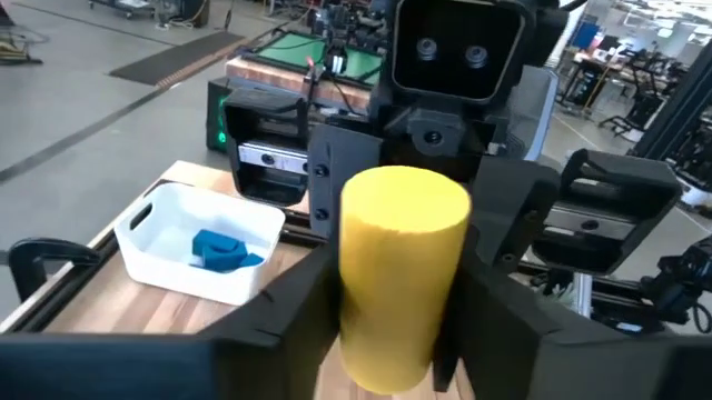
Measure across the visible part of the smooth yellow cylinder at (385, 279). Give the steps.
Real size ≈ 2.5 cm
Edges: (342, 278), (451, 281)
Apparent size = √((451 - 342)² + (281 - 278)²) = 109 px
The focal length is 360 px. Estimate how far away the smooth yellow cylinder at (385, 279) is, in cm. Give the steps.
Distance = focal length · real size / apparent size = 360 · 2.5 / 109 = 8.3 cm
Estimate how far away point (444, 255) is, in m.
0.077
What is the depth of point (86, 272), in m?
0.467
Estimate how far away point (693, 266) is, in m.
0.645
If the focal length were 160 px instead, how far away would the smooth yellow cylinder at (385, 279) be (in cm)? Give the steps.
Distance = focal length · real size / apparent size = 160 · 2.5 / 109 = 3.7 cm
